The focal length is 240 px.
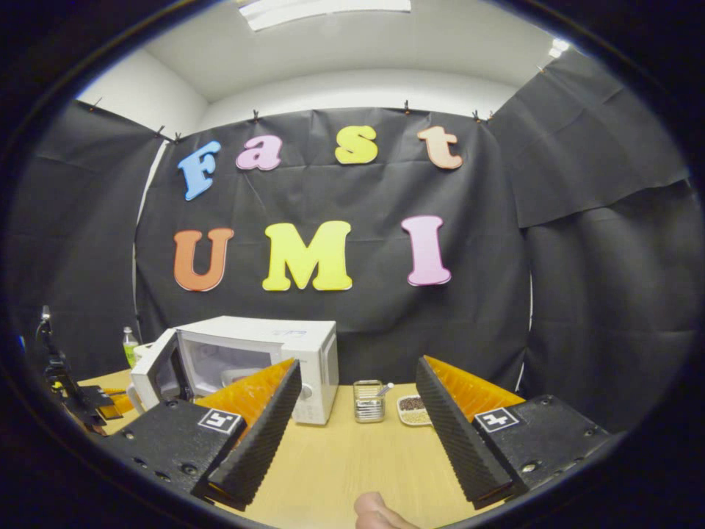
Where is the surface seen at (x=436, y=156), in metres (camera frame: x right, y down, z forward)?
(0.359, -0.525, 0.865)

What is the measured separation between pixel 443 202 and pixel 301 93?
1.101 m

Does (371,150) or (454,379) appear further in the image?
(371,150)

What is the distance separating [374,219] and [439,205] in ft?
0.861

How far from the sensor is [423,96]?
3.100 ft

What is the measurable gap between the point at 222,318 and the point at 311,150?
858 millimetres

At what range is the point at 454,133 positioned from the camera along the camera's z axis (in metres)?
0.870

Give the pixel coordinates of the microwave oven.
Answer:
[260, 361]

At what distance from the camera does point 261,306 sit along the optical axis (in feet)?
2.735

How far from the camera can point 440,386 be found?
0.099 meters

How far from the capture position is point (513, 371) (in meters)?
0.689

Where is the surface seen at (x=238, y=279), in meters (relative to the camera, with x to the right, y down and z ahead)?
(-0.442, 0.065, 0.838)

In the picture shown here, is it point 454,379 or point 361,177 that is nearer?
point 454,379

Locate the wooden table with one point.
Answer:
(349, 455)

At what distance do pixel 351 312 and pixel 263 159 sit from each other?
833mm

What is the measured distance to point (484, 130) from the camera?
0.839 meters

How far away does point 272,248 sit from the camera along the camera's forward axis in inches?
34.20

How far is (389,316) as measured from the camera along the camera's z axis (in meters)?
0.795

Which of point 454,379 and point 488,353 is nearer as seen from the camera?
point 454,379

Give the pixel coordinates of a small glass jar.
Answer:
(369,400)
